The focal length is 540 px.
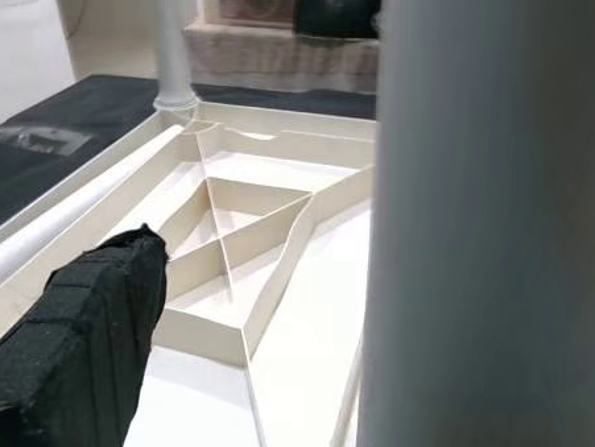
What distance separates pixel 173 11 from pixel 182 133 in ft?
0.380

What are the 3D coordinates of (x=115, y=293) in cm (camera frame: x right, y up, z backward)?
(-2.7, -1.0, -8.0)

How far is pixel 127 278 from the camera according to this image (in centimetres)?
8.4

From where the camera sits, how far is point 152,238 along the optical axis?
10.1 cm

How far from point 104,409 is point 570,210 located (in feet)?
0.211

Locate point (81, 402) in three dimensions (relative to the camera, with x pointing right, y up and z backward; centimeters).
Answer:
(-2.8, -2.3, -6.9)

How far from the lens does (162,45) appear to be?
0.496 m

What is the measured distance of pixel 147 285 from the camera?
94 mm

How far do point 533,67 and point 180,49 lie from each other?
0.500 m

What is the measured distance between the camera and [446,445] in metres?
0.067

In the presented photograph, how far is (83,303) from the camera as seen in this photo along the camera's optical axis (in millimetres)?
73

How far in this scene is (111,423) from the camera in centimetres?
7.8

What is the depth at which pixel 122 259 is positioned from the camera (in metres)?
0.088

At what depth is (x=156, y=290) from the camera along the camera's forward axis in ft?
0.324

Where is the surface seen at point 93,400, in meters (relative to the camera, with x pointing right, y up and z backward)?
(-0.027, -0.023, -0.072)
